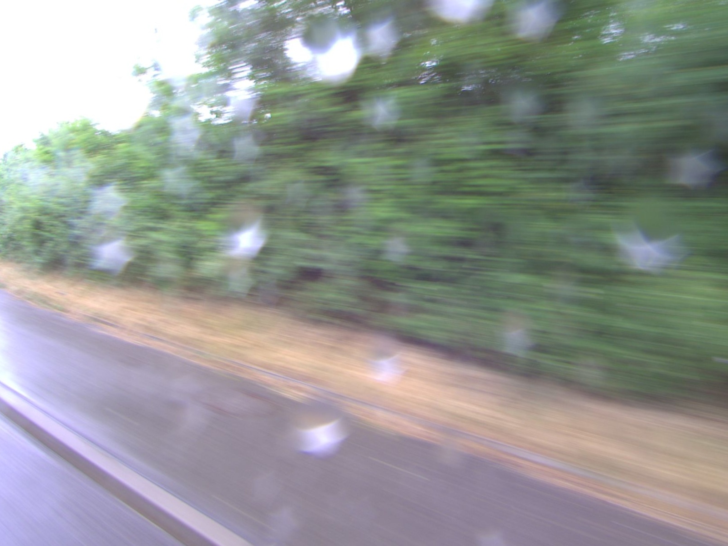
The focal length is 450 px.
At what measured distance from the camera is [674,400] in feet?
13.1

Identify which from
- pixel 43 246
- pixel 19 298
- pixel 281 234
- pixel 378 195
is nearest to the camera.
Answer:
pixel 378 195

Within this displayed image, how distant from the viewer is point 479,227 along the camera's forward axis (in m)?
5.24

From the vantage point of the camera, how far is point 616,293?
4.21m

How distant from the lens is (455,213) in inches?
203

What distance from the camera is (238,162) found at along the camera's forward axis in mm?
7681

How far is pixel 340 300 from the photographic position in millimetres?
5968

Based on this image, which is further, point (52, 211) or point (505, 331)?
point (52, 211)

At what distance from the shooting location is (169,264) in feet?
23.6

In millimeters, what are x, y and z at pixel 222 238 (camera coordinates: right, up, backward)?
(-1992, 462, -6431)

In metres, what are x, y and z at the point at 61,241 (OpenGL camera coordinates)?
(-6.91, 0.68, -10.54)

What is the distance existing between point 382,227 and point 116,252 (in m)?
5.77

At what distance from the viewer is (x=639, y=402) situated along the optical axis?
4059 millimetres

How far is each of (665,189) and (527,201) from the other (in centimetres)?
125

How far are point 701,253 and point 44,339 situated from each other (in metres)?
8.11

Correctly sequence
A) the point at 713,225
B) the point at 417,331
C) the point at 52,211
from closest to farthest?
the point at 713,225 < the point at 417,331 < the point at 52,211

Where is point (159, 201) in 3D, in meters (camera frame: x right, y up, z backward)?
(-4.43, 1.48, -9.97)

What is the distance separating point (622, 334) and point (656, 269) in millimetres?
749

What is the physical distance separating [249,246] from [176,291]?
1.95 m

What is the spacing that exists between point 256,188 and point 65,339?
3.50 m

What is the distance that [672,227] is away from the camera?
157 inches

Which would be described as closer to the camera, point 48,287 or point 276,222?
point 276,222

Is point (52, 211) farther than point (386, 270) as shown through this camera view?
Yes
